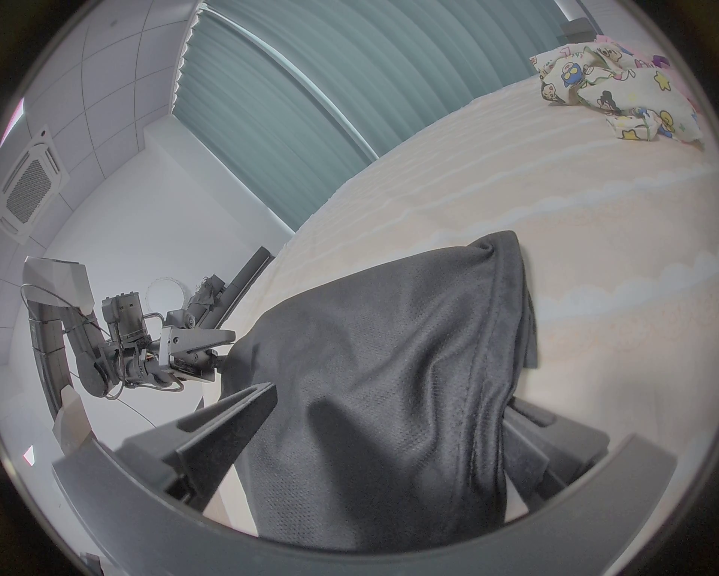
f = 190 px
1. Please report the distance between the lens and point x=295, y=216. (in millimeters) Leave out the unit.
2290
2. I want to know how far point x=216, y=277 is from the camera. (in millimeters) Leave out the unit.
1832
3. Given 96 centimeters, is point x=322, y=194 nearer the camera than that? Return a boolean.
false
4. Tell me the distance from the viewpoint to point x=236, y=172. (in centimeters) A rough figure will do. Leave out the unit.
196
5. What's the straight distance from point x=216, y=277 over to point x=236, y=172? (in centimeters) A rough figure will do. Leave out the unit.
133
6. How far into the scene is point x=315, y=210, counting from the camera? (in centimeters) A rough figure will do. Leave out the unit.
210
